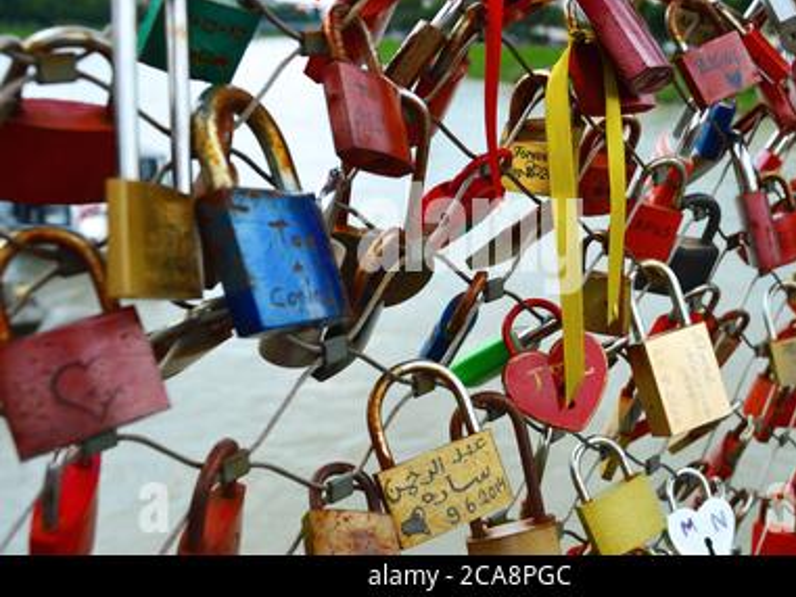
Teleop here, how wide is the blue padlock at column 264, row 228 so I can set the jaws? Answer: 1.6 inches
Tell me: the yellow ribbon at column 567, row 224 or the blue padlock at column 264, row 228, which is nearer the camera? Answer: the blue padlock
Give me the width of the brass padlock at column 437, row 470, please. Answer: 1.8 inches
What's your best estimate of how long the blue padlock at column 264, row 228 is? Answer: 3.3 inches
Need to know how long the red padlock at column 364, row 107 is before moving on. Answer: 2.5 inches
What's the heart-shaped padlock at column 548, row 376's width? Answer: 1.7 inches
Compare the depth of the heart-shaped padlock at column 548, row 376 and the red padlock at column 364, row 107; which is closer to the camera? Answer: the red padlock
